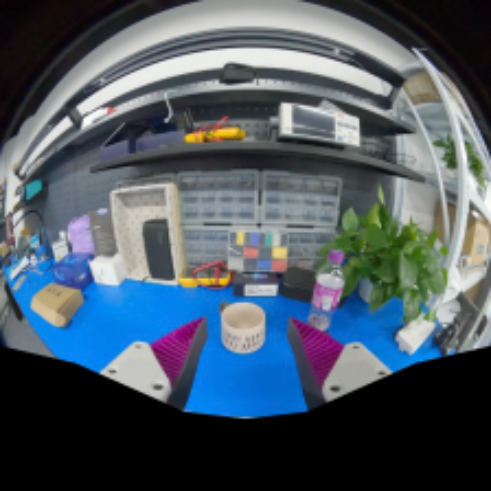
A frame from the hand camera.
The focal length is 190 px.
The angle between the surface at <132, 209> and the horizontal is 89°.
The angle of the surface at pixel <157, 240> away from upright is 2°.
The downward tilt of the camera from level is 22°.
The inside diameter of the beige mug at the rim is 0.087 m.
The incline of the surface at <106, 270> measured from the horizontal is 88°.
